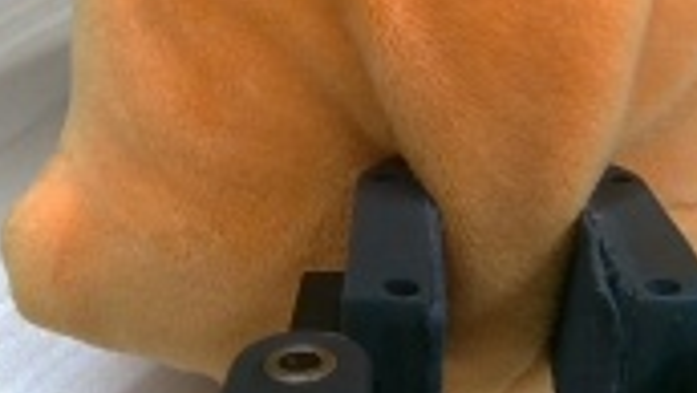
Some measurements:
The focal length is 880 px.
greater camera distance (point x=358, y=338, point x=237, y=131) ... Point x=237, y=131.
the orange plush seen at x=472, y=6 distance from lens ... 8.4 cm.
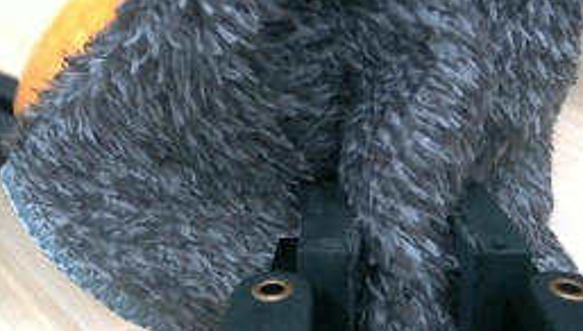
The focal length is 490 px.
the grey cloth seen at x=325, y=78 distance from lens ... 9.0 cm.
